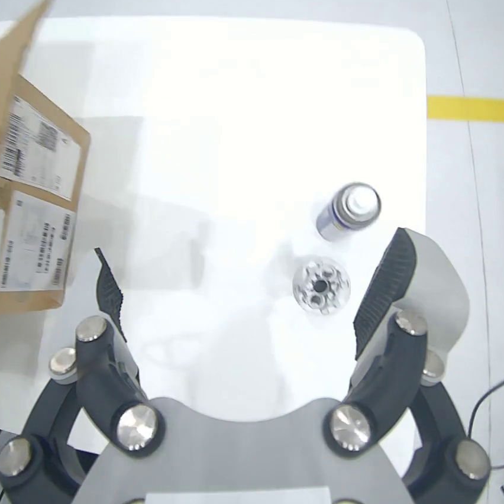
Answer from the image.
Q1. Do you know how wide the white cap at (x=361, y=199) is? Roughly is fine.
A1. About 3 cm.

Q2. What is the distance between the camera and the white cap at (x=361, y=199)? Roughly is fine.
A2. About 25 cm.

